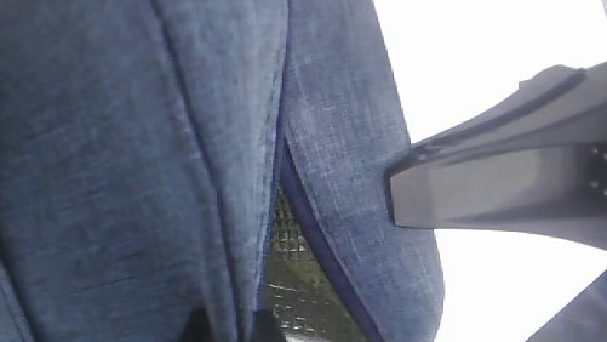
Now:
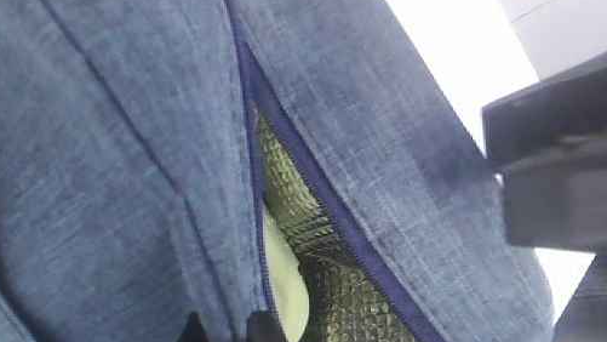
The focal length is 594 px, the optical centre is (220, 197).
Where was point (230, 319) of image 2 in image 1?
moved
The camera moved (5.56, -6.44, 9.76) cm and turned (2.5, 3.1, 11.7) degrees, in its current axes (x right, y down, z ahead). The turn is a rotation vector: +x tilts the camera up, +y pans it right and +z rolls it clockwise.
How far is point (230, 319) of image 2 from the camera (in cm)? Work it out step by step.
Match in image 1: it moved, so can't triangulate
Depth by eye ≈ 9.9 cm
